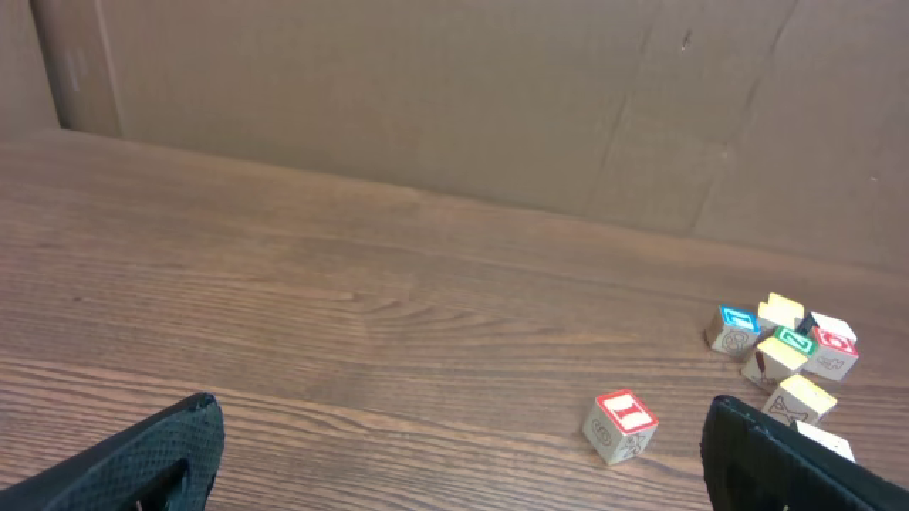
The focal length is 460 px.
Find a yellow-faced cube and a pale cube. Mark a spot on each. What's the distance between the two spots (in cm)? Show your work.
Yellow-faced cube: at (800, 402), depth ≈ 32.4 cm
Pale cube: at (619, 425), depth ≈ 27.9 cm
Difference across the image ≈ 14.5 cm
Depth difference = 32.4 - 27.9 = 4.5 cm
Total distance = √(difference across the image² + depth difference²) = √(14.5² + 4.5²) = 15.2 cm
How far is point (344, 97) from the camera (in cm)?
57.9
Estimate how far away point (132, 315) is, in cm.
33.4
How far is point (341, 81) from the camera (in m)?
0.57
